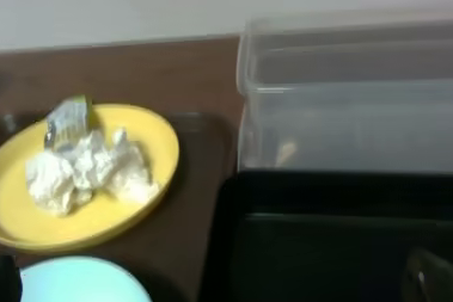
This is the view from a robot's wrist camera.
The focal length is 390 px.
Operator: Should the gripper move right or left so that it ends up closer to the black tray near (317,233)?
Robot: right
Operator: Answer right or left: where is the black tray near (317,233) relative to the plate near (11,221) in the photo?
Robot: right
